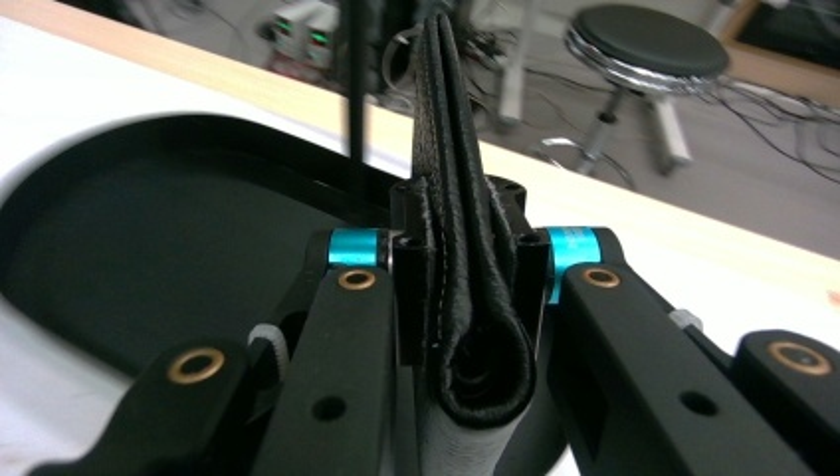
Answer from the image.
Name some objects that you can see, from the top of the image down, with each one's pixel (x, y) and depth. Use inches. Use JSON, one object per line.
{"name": "black round stool", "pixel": [644, 50], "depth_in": 31.2}
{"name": "black oval tray", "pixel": [131, 242], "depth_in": 9.1}

